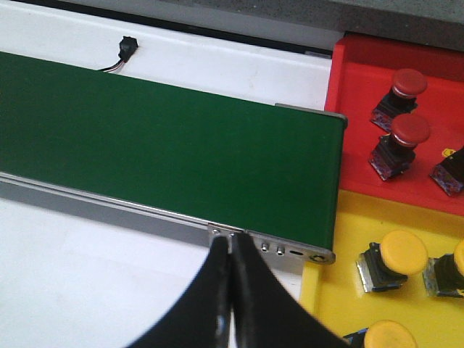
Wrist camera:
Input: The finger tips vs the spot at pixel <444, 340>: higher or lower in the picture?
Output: higher
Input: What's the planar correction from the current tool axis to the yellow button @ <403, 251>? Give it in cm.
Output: 13.7 cm right, then 9.7 cm down
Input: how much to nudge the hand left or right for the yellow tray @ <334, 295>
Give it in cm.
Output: 9.7 cm right
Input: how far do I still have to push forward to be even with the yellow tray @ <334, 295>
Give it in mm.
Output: approximately 184 mm
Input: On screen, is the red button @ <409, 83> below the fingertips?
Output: no
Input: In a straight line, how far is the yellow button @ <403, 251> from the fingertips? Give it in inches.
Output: approximately 8.9 in
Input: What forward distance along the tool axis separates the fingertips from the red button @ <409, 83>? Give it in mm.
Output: approximately 306 mm
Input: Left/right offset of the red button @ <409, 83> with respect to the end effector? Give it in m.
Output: 0.193 m right
